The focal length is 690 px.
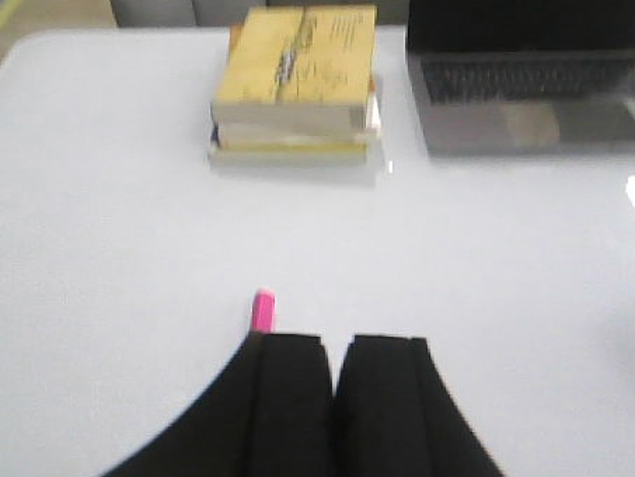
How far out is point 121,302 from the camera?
0.532 m

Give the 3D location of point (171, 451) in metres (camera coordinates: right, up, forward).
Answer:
(-0.017, -0.025, 0.081)

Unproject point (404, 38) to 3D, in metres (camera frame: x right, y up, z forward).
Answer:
(0.108, 0.248, 0.849)

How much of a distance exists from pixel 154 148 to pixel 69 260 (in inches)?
6.32

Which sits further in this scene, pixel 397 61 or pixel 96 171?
pixel 397 61

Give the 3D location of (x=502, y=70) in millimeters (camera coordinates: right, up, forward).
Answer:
(209, 189, 769)

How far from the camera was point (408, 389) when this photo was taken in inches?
3.86

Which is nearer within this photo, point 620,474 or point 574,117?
point 620,474

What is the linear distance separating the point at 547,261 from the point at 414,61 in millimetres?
331

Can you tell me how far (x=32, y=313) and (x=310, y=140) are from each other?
281 millimetres

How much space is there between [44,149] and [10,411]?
0.299m

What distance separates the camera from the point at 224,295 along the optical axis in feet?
1.753

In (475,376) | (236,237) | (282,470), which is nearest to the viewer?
(282,470)

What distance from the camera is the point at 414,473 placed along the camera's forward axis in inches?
3.17

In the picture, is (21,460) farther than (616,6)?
No

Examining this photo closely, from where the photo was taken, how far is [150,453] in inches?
3.18

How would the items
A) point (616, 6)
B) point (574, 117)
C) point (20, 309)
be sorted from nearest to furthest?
point (20, 309) < point (574, 117) < point (616, 6)

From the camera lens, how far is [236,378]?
101mm

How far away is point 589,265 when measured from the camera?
551 millimetres

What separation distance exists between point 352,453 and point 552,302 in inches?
18.64

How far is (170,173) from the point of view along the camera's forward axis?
0.649 metres

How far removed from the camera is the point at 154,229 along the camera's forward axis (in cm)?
59.2

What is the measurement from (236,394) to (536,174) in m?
0.590
